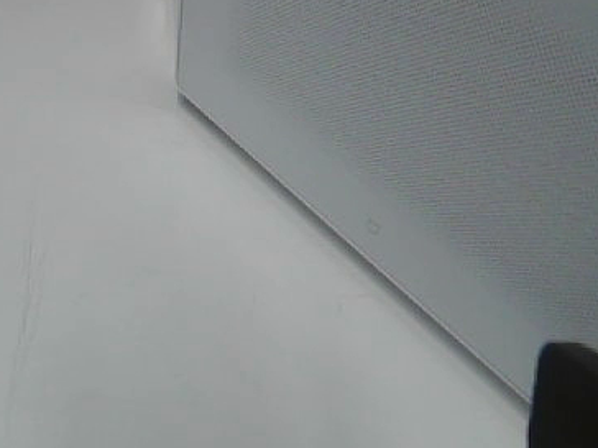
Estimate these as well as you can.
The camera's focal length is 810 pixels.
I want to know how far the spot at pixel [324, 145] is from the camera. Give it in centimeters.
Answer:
46.5
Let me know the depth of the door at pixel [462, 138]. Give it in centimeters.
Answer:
38.9
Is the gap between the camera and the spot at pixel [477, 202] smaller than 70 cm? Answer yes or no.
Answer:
Yes
